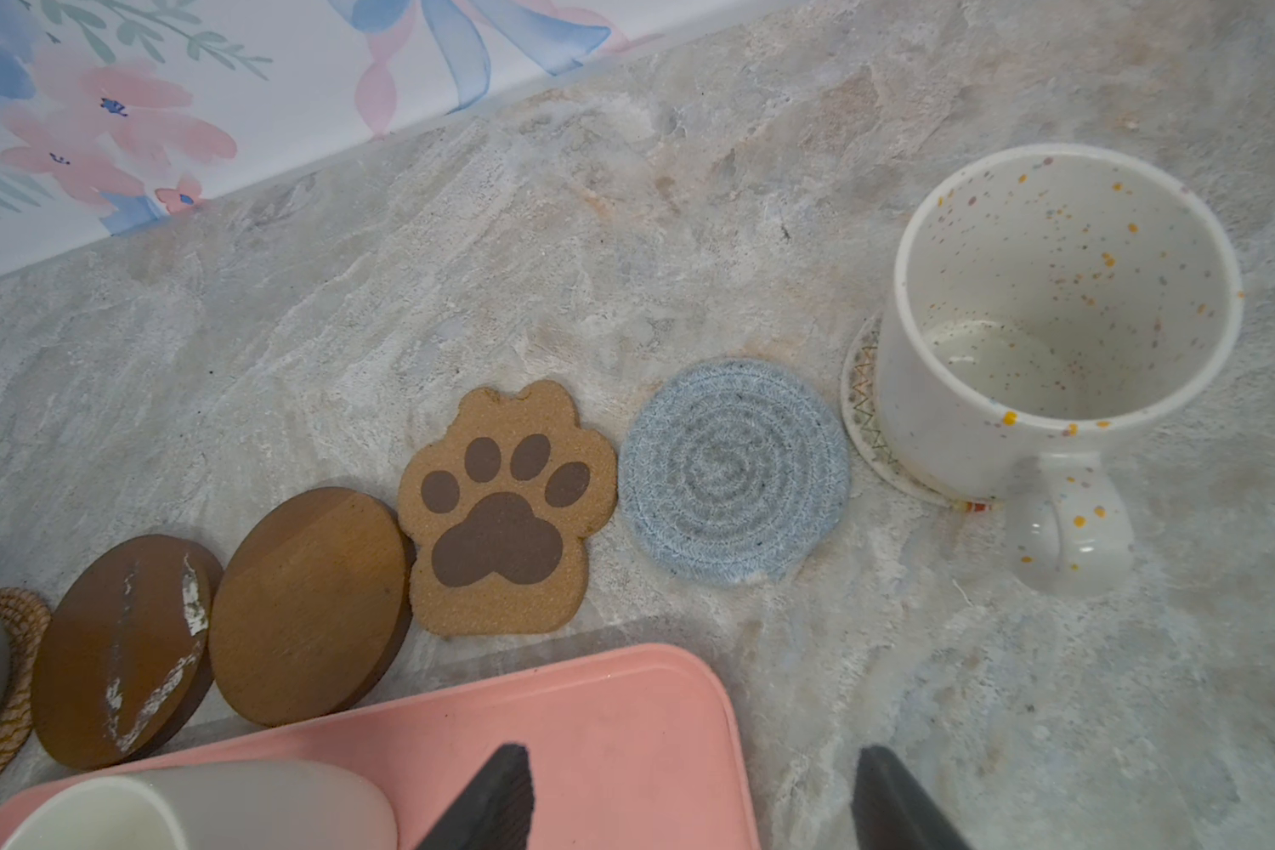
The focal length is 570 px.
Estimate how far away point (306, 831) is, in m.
0.196
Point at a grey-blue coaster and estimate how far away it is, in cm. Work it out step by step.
Location: (736, 470)
Edges: (650, 555), (815, 391)
Size in the image = sqrt((815 - 650)^2 + (555 - 391)^2) = 233 px
True size: about 10.5 cm
Depth = focal length * true size / size in the image = 570 * 10.5 / 233 = 25.7 cm
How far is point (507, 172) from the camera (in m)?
0.366
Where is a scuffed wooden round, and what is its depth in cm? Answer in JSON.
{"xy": [124, 648], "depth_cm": 29.7}
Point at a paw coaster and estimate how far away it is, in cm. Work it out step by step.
Location: (507, 508)
Edges: (505, 396), (510, 633)
Size in the image = sqrt((510 - 505)^2 + (633 - 396)^2) = 237 px
True size: about 11.3 cm
Depth = focal length * true size / size in the image = 570 * 11.3 / 237 = 27.2 cm
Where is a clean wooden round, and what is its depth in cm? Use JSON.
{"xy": [311, 602], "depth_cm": 28.3}
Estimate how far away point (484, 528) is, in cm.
28.2
